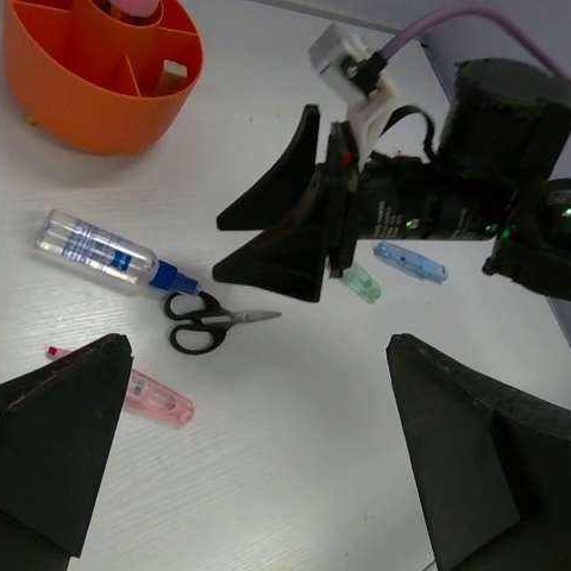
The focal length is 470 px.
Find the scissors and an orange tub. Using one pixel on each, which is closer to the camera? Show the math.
Scissors: pixel (223, 320), depth ~ 41.9 cm
Orange tub: pixel (112, 113), depth ~ 35.2 cm
Comparison: 35.2 < 41.9
Closer: orange tub
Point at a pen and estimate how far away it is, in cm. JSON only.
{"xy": [149, 397], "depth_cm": 34.9}
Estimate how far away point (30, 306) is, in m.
0.340
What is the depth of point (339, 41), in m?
0.259
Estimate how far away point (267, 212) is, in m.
0.377
